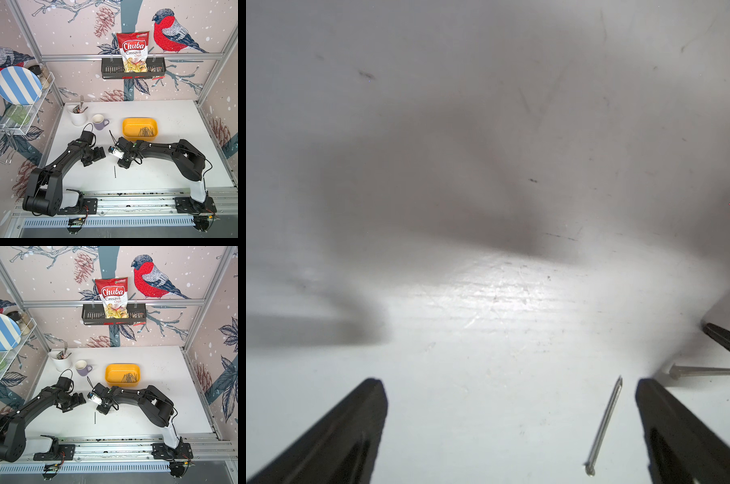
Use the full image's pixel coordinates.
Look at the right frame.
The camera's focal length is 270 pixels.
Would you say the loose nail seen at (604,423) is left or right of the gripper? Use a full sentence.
Relative to the gripper, the loose nail seen at (604,423) is on the right.
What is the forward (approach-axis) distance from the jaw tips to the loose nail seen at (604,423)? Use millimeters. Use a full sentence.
The loose nail seen at (604,423) lies ahead of the gripper tips, along the gripper axis, by 46 millimeters.
